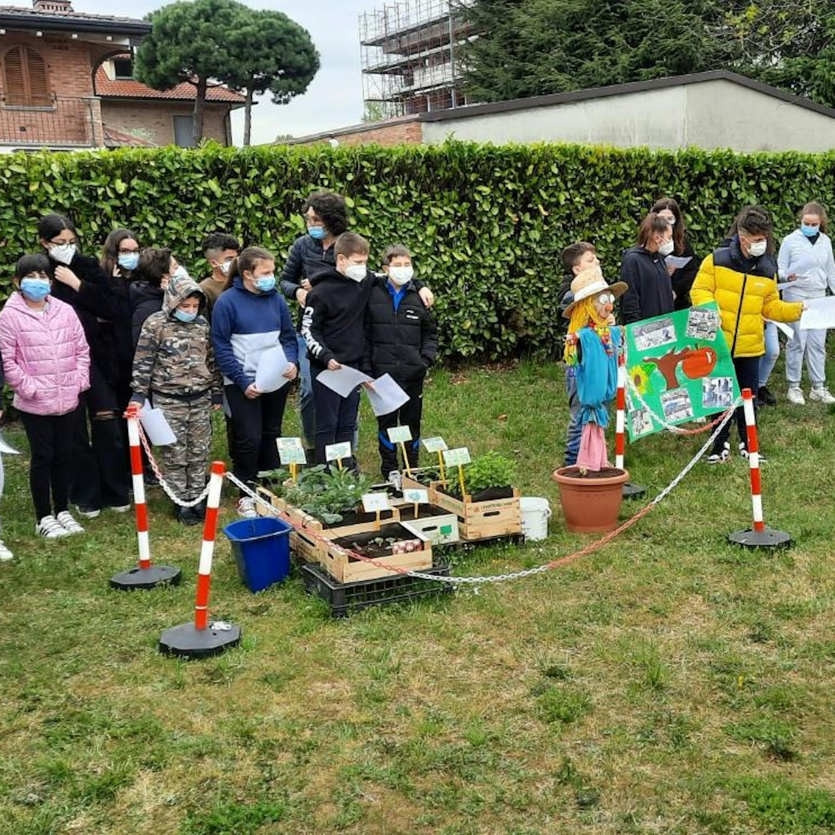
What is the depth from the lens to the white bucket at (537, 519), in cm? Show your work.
Edges: (535, 496), (535, 542)
Actual span parallel to the image plane ≈ 31.5 cm
Apparent span = 542 - 496 = 46 px
Focal length ≈ 940 px
Depth = focal length * actual span / apparent span = 940 * 31.5 / 46 = 643.7 cm
